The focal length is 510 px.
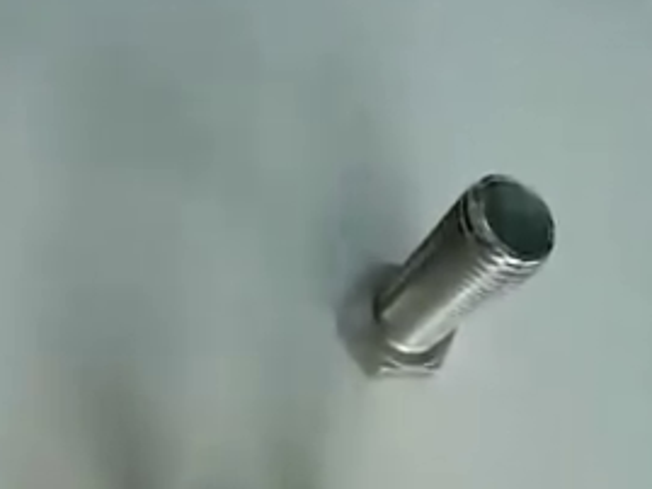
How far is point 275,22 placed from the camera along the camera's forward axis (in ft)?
0.64

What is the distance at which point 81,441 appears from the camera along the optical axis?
11.2 centimetres

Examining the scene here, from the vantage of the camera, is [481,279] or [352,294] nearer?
[481,279]

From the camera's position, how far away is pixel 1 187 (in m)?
0.14

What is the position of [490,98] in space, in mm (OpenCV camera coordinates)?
(69, -62, 200)

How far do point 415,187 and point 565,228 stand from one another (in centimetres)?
6.2

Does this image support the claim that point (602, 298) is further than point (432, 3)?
No

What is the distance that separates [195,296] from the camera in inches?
5.37

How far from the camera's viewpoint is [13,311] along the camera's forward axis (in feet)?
0.41

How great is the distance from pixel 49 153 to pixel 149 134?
0.03 meters

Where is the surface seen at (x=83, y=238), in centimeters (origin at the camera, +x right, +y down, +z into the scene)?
(-6.9, -0.4, 13.8)

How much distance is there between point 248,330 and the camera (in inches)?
5.32

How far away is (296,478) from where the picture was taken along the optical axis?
0.12 metres

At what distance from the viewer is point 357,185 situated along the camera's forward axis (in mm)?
164

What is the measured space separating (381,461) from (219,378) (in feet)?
0.16

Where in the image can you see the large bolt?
(452, 277)

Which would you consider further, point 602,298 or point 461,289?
point 602,298

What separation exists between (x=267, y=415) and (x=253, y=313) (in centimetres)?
2.8
